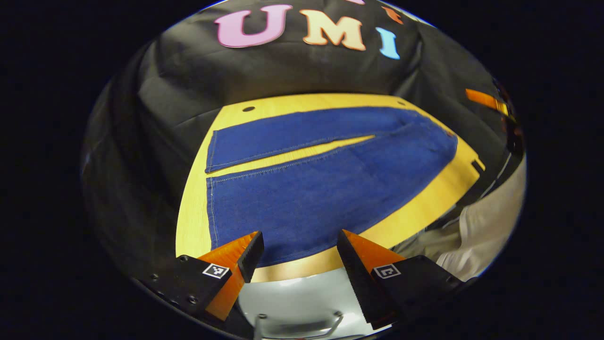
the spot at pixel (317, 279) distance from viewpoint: 12 centimeters
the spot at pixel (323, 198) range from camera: 19 centimeters
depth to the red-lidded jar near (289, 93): red-lidded jar not found
